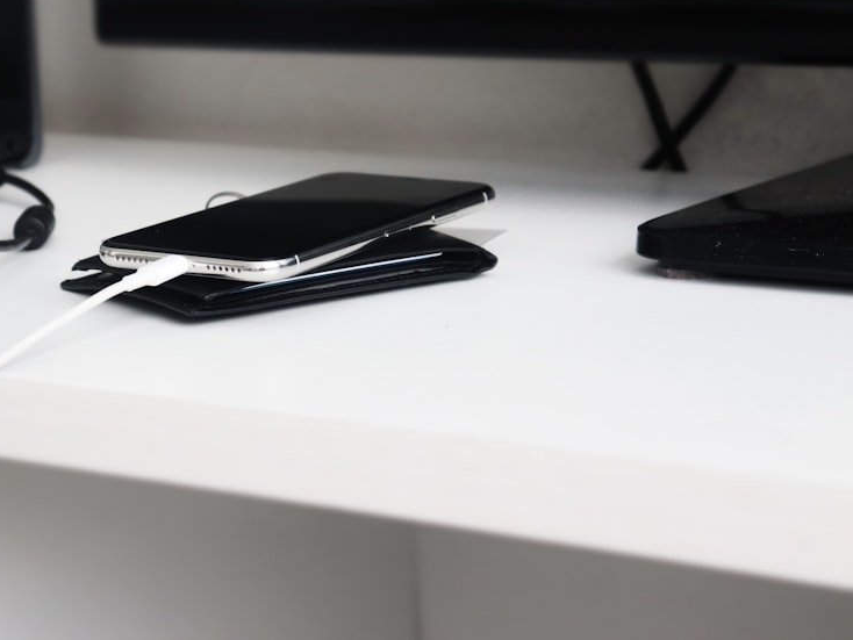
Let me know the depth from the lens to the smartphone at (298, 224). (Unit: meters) About 0.567m
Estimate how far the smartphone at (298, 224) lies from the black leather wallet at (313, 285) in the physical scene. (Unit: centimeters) About 3.0cm
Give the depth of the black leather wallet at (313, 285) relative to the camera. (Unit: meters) About 0.543m
